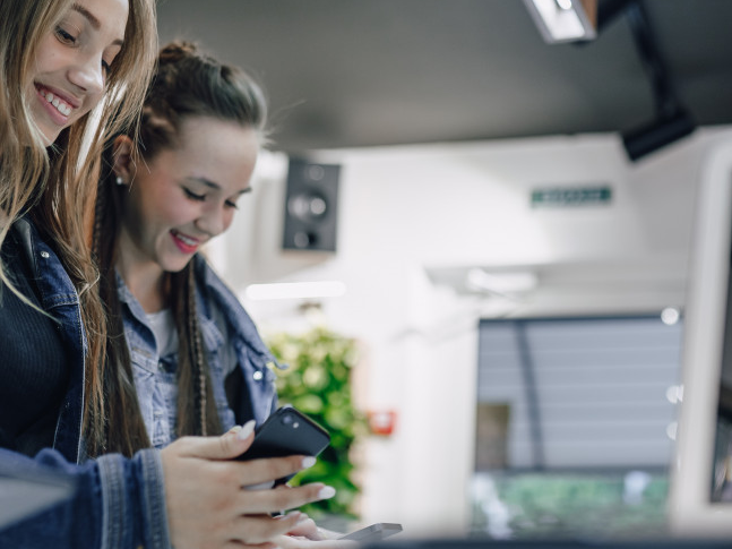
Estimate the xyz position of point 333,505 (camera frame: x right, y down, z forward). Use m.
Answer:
(-0.13, 0.95, 4.43)

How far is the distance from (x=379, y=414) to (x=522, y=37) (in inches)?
69.5

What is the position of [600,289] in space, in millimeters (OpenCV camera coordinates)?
(1069, 68, 4937)

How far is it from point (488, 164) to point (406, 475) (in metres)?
1.45

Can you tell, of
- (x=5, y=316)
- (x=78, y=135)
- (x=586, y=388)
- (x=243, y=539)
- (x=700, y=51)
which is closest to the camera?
(x=243, y=539)

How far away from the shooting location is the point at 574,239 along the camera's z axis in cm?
475

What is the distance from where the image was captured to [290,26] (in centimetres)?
398

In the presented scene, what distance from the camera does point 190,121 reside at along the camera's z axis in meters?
1.90

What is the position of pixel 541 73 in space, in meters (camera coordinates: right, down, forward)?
(0.68, -0.78, 4.22)

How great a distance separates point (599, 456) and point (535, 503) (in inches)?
13.4

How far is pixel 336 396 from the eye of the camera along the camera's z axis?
15.1 ft

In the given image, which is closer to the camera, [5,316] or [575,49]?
[5,316]

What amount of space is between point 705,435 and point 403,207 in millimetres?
4247

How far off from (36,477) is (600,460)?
14.3ft

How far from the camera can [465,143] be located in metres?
4.98

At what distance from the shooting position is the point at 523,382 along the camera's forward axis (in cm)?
494

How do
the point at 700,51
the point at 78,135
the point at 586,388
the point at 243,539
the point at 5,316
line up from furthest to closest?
1. the point at 586,388
2. the point at 700,51
3. the point at 78,135
4. the point at 5,316
5. the point at 243,539

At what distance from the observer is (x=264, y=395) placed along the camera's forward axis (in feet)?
5.28

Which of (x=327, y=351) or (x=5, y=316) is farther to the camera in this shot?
(x=327, y=351)

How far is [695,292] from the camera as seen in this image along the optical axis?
0.83 metres

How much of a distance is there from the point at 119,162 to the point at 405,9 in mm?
2157

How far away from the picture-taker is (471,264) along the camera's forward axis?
193 inches

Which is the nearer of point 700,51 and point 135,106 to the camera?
point 135,106
